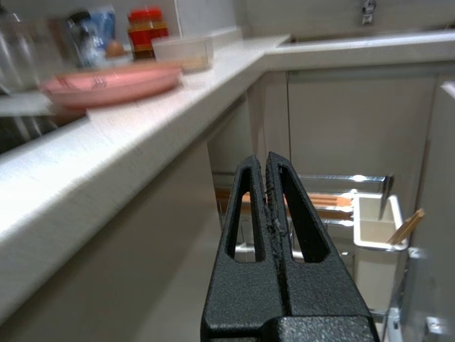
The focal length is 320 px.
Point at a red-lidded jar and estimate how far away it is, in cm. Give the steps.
Position in the image: (148, 26)
Endpoints: (129, 35), (167, 30)
Size in the image = √((167 − 129)² + (35 − 30)²) = 38 px
Real size ≈ 8.3 cm
Depth = focal length × real size ÷ size in the image = 320 × 8.3 ÷ 38 = 69.9 cm
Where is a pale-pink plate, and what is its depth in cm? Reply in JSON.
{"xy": [107, 87], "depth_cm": 39.1}
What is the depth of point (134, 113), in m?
0.373
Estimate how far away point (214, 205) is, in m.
0.553
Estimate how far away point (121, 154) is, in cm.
27.2
